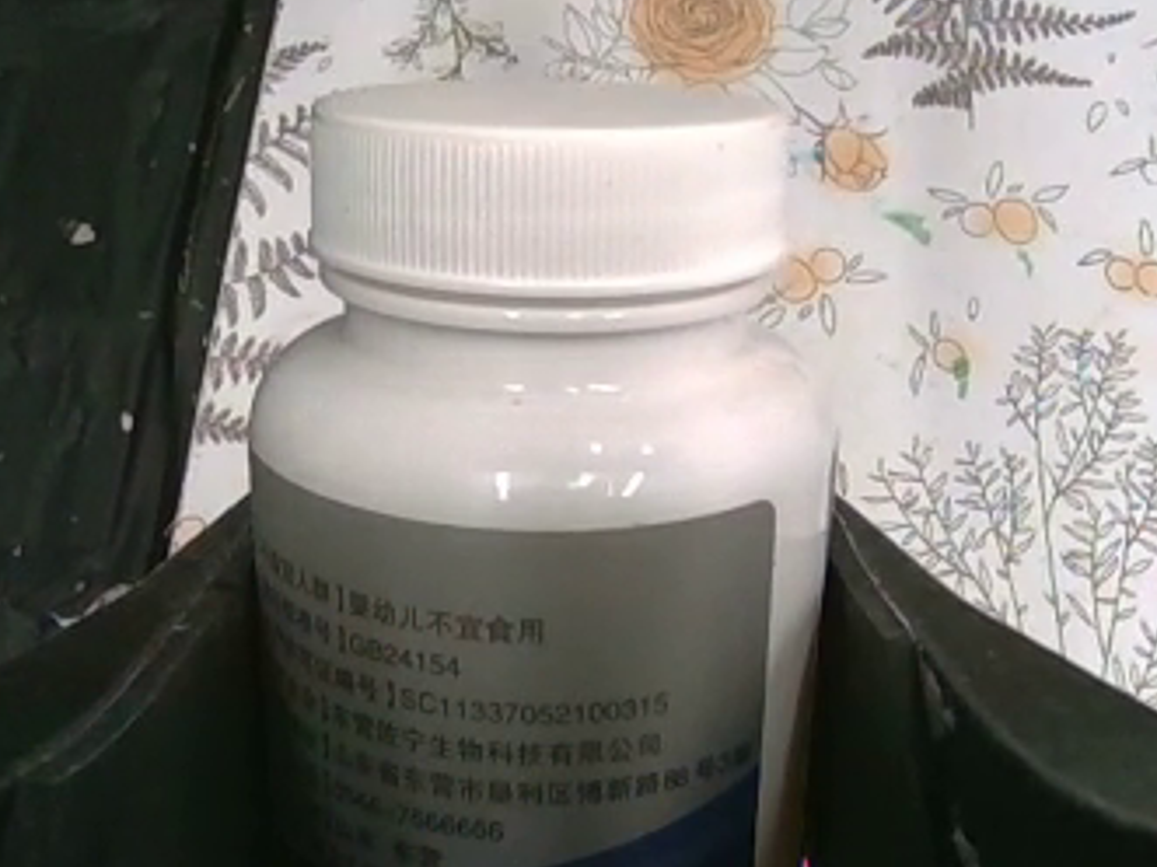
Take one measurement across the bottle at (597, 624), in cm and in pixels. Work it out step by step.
Physical size ≈ 4.4 cm
Edge pixels: (267, 624), (812, 624)
Size in pixels = 812 - 267 = 545 px
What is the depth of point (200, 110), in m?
0.36
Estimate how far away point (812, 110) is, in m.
0.36
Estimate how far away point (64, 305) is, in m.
0.33
